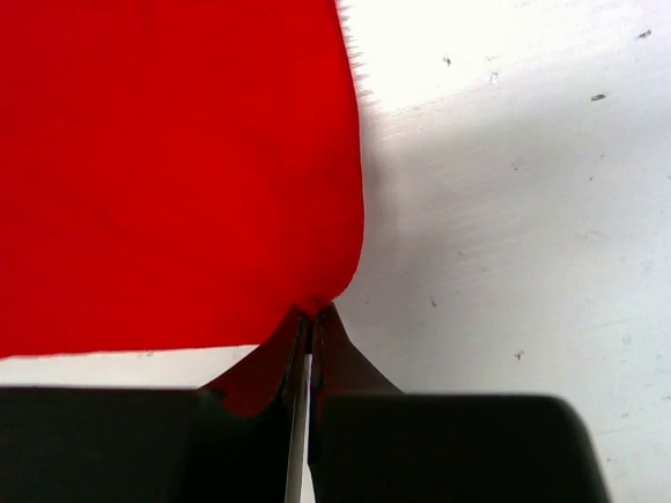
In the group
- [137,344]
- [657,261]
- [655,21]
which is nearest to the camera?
[655,21]

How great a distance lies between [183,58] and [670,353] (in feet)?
0.692

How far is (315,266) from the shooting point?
0.171 meters

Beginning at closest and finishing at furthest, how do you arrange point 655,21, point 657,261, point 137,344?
point 655,21 → point 657,261 → point 137,344

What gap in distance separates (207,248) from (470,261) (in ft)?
0.324

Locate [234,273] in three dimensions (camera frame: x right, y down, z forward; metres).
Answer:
(-0.039, 0.008, 0.173)

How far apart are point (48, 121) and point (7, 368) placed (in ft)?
0.376

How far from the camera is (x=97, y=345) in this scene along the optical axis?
0.190 m

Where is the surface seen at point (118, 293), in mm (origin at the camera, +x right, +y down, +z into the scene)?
(-87, 17, 180)

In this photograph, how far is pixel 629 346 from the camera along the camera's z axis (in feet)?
0.574

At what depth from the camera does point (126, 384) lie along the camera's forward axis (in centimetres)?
19.7

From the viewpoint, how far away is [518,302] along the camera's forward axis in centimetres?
17.3

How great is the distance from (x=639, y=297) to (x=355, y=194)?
114mm

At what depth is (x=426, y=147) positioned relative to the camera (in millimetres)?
160

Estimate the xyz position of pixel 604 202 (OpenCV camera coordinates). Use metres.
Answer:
(0.096, -0.017, 0.161)

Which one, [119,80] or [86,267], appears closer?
[119,80]

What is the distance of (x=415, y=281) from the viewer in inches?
6.86

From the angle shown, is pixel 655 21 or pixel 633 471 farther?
pixel 633 471

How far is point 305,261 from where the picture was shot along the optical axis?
0.559 feet

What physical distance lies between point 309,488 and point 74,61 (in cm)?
15.9

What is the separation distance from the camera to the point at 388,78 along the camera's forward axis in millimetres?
154

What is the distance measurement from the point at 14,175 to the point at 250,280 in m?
0.096

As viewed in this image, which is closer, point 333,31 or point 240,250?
point 333,31
